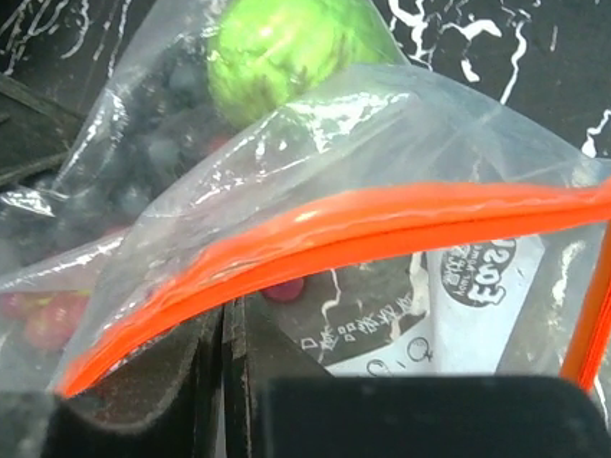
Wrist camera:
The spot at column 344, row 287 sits 9.5 in from the camera.
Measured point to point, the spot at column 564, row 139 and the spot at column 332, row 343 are 4.9 in apart.
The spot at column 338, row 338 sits 9.4 in from the camera.
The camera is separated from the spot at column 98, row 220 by 8.4 in.
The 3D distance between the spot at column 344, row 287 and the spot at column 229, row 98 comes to 3.6 in.
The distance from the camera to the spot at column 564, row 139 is 9.3 in.
